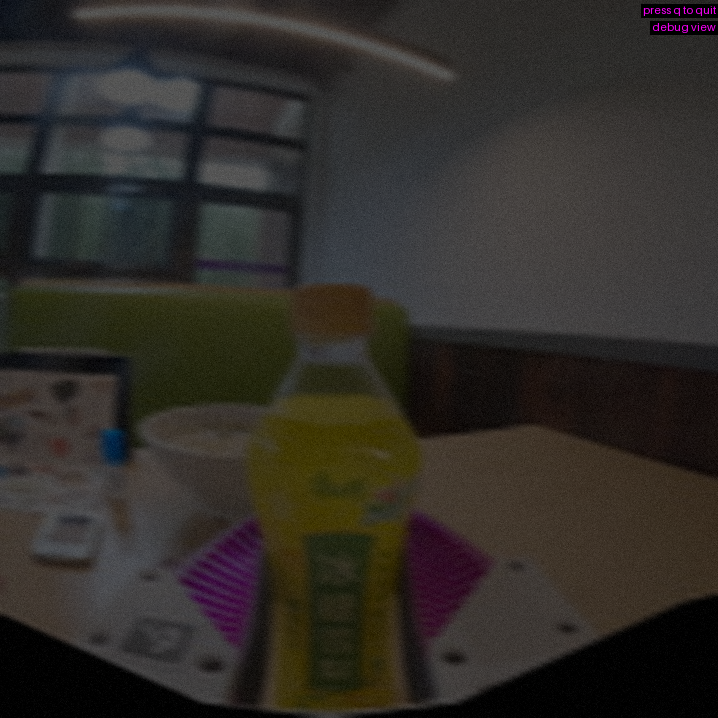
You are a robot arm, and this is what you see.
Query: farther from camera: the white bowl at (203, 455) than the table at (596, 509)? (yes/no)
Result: No.
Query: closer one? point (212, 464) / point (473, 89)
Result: Point (212, 464).
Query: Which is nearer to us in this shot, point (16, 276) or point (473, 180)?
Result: Point (473, 180).
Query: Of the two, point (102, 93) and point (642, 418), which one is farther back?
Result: Point (102, 93).
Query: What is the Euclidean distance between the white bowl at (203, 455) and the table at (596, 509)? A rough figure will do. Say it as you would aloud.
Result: Four hundred seventy-seven millimetres.
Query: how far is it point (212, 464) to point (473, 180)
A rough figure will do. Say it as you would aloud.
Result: One thousand five hundred thirty-one millimetres.
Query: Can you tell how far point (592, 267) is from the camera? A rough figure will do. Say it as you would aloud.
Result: One thousand ten millimetres.
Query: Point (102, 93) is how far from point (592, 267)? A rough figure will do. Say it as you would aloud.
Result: Three thousand four hundred millimetres.
